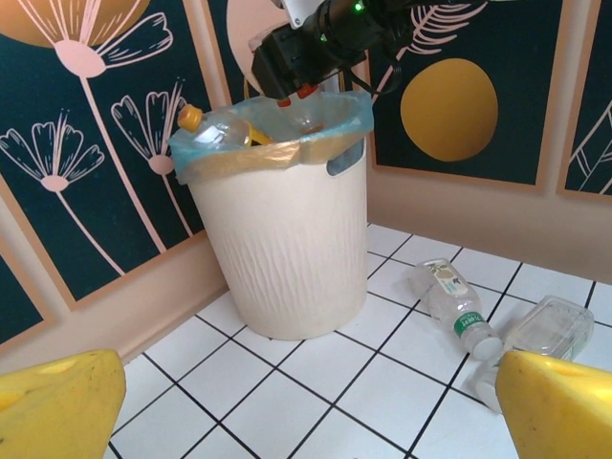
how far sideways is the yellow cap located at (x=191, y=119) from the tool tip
14.2 cm to the left
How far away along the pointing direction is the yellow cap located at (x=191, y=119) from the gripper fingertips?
40.8 cm
